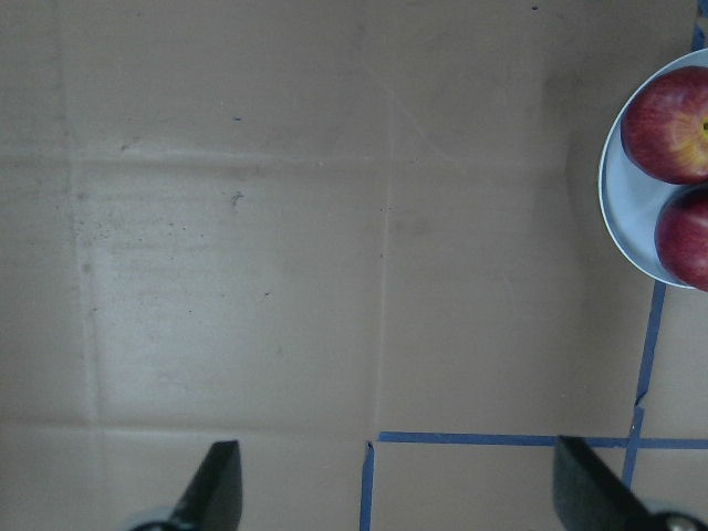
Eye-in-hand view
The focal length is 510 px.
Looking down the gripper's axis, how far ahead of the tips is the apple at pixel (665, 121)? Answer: approx. 7.6 inches
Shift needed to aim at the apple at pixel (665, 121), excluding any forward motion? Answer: 7.5 inches right, 5.2 inches up
